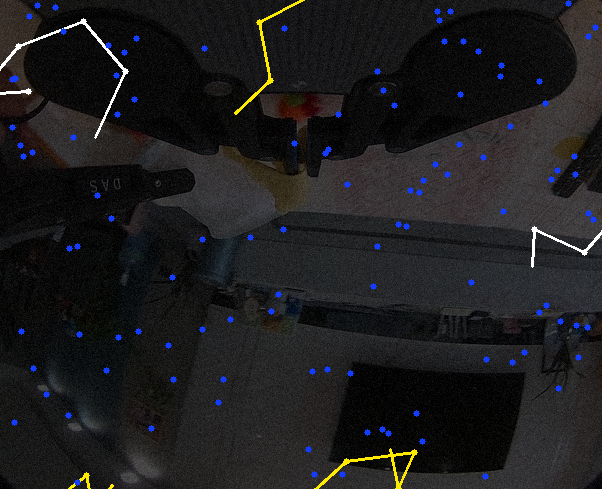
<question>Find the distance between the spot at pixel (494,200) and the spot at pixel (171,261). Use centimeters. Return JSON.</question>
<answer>{"answer_cm": 243}</answer>
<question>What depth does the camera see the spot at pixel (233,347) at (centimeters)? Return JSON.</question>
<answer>{"answer_cm": 184}</answer>
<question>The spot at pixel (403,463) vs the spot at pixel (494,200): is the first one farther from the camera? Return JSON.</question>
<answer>{"answer": true}</answer>
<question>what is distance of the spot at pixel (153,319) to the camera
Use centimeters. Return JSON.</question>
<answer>{"answer_cm": 207}</answer>
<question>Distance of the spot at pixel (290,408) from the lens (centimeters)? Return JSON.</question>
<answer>{"answer_cm": 157}</answer>
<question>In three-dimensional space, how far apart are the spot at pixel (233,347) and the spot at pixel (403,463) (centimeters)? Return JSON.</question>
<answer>{"answer_cm": 138}</answer>
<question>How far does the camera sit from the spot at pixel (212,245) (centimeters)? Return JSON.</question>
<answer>{"answer_cm": 171}</answer>
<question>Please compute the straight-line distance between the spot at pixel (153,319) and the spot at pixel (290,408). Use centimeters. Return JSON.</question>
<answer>{"answer_cm": 135}</answer>
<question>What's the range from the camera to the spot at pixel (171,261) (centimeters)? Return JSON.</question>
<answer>{"answer_cm": 230}</answer>
